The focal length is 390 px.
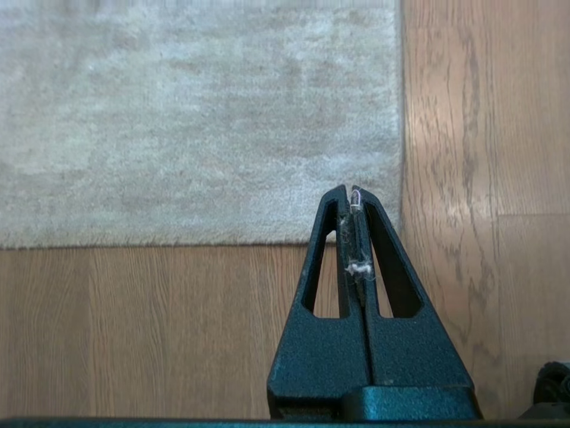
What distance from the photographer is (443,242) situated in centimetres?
57.4

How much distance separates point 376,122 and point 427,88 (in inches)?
3.96

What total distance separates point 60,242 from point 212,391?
33.8 centimetres

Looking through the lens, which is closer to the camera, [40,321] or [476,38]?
[476,38]

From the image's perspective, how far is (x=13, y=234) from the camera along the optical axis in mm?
648

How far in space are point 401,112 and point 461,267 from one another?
0.256m

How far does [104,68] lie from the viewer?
645 mm

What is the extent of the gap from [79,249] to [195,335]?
0.232m

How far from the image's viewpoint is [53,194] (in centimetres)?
64.3

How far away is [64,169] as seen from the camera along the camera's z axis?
64.3 cm

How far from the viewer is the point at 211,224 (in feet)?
1.993

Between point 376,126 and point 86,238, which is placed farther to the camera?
point 86,238

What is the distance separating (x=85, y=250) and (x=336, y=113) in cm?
45.5

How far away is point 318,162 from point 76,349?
0.483 metres

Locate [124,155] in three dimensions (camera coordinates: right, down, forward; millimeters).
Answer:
(-253, -92, 632)

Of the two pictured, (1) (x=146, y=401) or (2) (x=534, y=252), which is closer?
(2) (x=534, y=252)

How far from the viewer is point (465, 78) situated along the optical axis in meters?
0.585

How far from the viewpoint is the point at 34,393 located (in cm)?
63.6

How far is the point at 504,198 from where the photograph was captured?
56.7cm

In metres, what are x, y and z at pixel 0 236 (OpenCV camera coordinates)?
(-0.456, 0.037, 0.651)

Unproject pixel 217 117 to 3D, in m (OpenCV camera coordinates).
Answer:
(-0.105, -0.150, 0.617)
